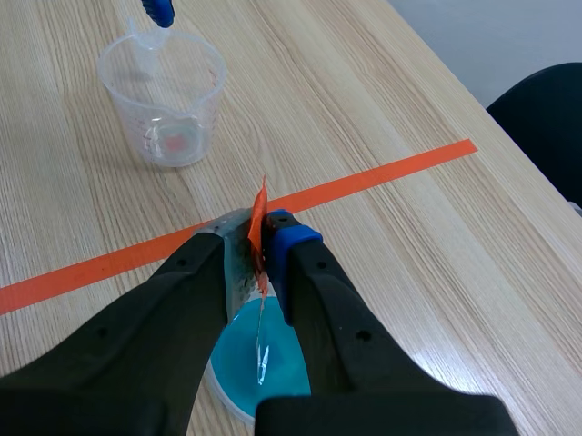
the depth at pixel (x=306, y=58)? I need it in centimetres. 45.0
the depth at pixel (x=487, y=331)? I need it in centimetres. 32.0
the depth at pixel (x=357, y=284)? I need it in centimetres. 31.6
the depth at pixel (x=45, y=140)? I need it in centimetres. 32.1
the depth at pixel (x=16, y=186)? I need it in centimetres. 29.5
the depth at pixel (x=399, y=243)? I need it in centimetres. 34.5
